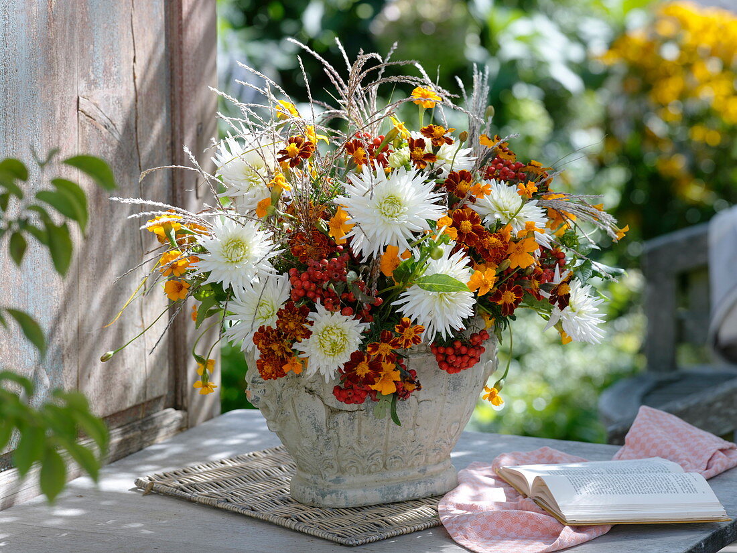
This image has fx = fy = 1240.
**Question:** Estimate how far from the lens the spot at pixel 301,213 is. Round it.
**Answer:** ~1.2 meters

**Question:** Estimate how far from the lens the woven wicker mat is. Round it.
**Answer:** ~1.3 meters

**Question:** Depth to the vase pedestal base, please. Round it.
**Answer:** ~1.3 meters

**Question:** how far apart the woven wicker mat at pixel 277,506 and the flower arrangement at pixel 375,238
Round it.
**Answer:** ~0.3 meters

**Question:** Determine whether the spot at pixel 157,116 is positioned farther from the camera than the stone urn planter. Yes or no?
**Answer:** Yes

